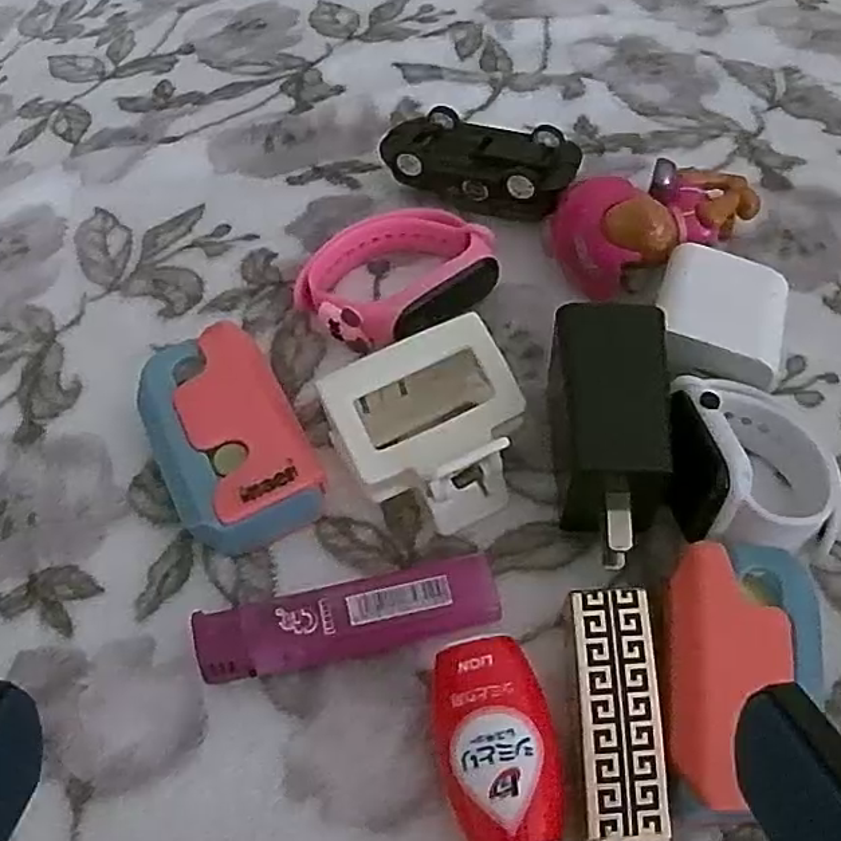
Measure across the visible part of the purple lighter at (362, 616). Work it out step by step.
Actual span ≈ 8.1 cm
Edge pixels: (196, 652), (495, 588)
Span in the image = √((495 − 196)² + (652 − 588)²) = 306 px
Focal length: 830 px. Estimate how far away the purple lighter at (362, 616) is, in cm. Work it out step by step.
Distance from the camera = focal length × actual span ÷ span in the image = 830 × 8.1 ÷ 306 = 22.0 cm
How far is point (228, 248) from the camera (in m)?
0.305
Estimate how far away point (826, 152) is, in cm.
30.4
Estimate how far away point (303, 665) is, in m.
0.211
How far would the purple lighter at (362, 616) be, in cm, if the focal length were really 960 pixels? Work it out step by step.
Distance from the camera = focal length × actual span ÷ span in the image = 960 × 8.1 ÷ 306 = 25.4 cm
